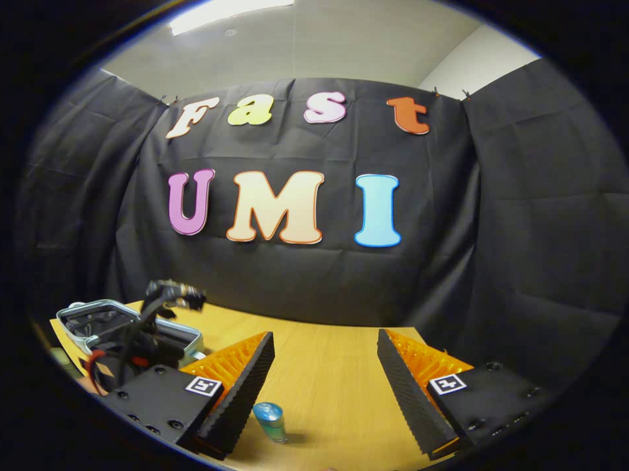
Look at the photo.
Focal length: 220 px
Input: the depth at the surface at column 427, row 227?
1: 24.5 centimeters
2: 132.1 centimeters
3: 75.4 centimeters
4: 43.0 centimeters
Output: 3
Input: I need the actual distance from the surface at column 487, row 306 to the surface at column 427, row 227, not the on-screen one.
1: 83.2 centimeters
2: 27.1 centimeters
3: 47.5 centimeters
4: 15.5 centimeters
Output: 3
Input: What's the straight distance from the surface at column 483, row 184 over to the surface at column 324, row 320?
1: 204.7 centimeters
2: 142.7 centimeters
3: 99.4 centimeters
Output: 3
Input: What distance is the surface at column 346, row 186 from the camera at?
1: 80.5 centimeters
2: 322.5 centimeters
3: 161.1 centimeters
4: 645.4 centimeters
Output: 1
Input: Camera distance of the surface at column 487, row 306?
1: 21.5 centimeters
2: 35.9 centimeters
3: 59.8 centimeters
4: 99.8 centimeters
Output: 3
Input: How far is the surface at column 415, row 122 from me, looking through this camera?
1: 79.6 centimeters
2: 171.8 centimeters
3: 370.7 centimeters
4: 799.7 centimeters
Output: 1
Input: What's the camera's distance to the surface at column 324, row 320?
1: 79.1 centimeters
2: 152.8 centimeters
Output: 1
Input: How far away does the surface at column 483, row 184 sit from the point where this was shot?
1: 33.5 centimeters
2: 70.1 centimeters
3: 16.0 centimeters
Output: 2
